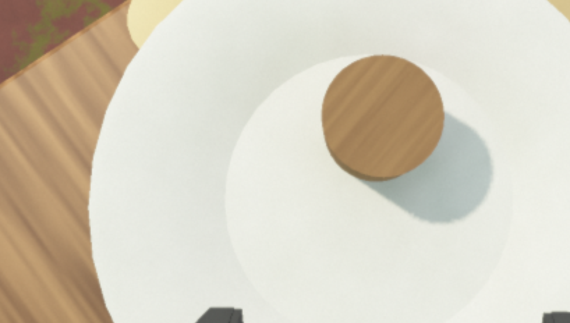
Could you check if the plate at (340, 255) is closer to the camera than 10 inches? yes
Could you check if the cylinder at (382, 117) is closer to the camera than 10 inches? yes
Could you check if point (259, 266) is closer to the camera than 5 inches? no
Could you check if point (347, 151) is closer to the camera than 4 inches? no
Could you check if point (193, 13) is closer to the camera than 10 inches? yes
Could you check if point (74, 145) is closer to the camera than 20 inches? yes
